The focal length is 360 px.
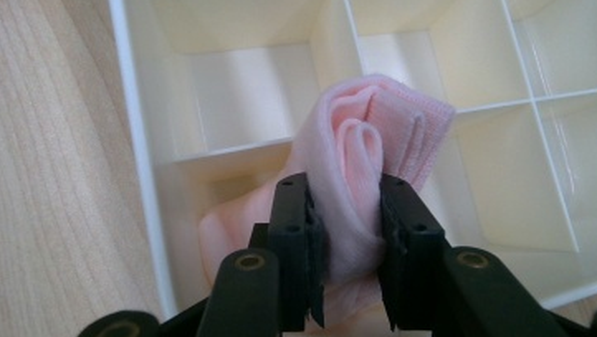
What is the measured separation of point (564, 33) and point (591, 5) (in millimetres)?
16

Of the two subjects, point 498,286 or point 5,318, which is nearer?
point 498,286

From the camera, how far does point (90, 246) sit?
14.1 cm

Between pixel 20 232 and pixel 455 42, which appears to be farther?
pixel 455 42

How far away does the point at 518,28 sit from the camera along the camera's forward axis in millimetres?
189

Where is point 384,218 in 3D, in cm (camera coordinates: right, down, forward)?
(2.0, 1.2, 8.3)

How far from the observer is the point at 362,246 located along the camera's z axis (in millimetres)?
84

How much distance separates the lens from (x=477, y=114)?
134 mm

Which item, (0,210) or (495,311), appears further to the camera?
(0,210)

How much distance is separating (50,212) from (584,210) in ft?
0.797

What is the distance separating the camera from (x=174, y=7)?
0.425ft

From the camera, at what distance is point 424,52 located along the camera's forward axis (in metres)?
0.179

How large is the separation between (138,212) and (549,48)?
213 mm

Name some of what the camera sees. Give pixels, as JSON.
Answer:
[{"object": "folded pink cloth", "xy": [366, 157]}, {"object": "box", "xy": [539, 96]}]

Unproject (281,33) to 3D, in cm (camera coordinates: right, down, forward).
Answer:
(-0.7, -5.9, 15.9)

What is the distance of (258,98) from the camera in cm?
16.2

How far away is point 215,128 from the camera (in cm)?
15.6

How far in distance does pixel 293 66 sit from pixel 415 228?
0.114 meters
